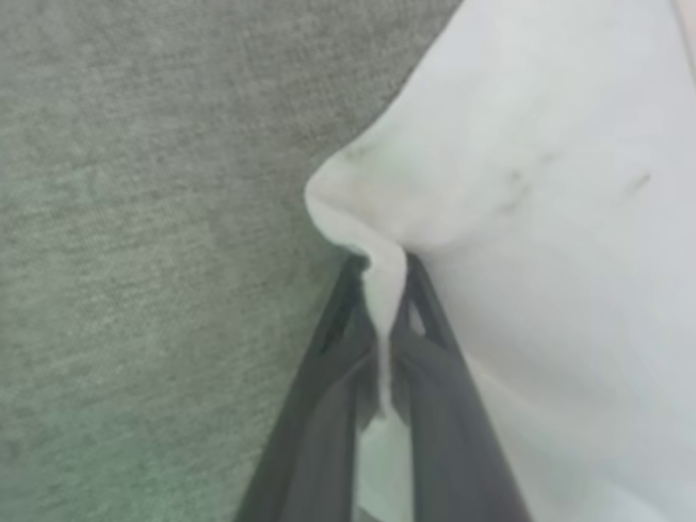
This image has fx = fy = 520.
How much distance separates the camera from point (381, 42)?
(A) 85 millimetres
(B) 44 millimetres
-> (A) 85 millimetres
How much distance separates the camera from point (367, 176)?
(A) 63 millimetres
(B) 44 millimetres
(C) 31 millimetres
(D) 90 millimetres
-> (D) 90 millimetres
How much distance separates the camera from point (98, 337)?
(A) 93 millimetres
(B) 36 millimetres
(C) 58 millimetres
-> (A) 93 millimetres
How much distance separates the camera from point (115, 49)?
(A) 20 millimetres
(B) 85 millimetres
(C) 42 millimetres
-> (B) 85 millimetres
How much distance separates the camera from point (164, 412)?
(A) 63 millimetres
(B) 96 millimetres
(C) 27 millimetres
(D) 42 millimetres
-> (B) 96 millimetres
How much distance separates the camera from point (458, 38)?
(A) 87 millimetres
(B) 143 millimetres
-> (A) 87 millimetres
